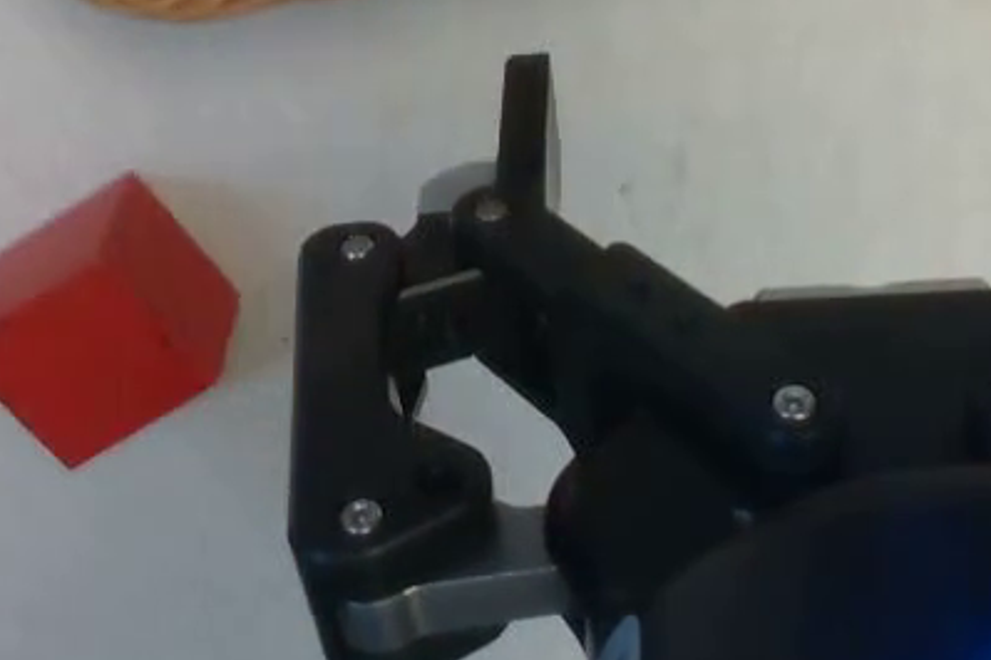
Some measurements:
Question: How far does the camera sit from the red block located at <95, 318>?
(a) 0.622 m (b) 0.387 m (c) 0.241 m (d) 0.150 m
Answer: b

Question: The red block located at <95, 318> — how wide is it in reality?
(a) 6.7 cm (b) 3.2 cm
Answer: a

